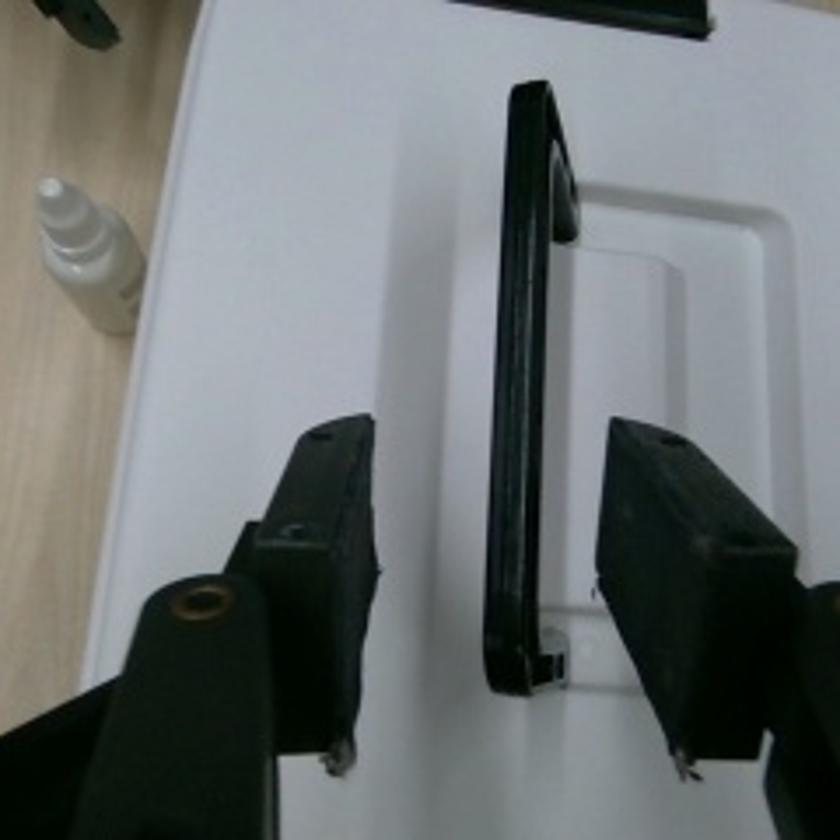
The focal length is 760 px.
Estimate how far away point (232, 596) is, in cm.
6.9
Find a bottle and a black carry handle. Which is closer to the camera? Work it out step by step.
Bottle: at (89, 250), depth ~ 24.8 cm
Black carry handle: at (523, 656), depth ~ 12.3 cm
Compare the depths: 12.3 < 24.8
Answer: black carry handle
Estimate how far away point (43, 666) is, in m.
0.271
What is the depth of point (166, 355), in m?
0.158
